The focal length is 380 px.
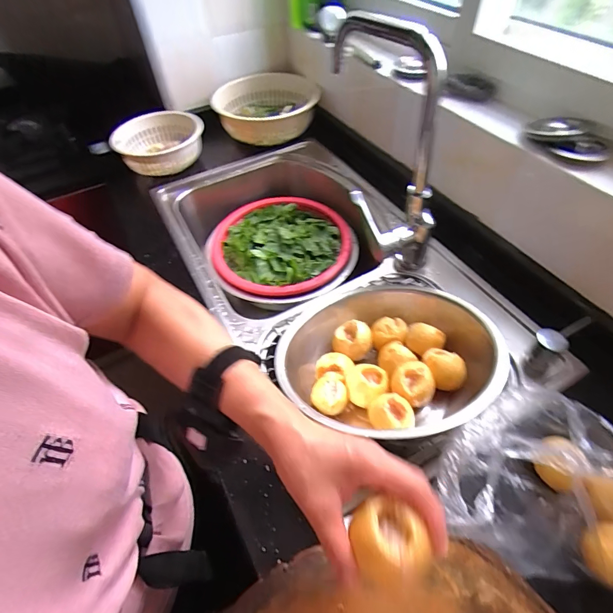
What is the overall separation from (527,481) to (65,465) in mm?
486

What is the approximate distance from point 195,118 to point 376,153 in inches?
18.54

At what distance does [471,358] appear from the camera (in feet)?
2.066

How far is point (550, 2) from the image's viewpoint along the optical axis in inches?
29.80

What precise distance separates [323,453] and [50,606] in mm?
175

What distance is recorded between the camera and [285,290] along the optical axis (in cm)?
79.5

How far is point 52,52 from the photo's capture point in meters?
1.249

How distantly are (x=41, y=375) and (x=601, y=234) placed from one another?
690mm

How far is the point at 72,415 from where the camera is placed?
211mm

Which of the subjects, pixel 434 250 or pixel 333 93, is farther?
pixel 333 93

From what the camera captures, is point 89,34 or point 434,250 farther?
point 89,34

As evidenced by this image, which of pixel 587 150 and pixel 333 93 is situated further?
pixel 333 93

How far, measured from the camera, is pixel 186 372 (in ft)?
1.152

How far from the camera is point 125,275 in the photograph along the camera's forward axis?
0.306 m

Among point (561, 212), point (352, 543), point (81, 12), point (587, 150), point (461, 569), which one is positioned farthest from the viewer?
point (81, 12)

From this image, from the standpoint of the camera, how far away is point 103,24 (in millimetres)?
1181

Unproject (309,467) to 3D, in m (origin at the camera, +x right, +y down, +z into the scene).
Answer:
(0.002, 0.119, 0.280)

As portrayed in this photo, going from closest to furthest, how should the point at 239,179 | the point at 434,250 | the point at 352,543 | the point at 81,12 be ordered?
the point at 352,543 → the point at 434,250 → the point at 239,179 → the point at 81,12

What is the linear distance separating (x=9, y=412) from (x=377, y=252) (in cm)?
57.8

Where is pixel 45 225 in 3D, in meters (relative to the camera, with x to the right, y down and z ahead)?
(-0.171, -0.054, 0.249)

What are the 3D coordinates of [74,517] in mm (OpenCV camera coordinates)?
(-125, 114, 204)

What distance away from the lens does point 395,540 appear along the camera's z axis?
0.823ft

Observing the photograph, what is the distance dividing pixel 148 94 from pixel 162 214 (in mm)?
605
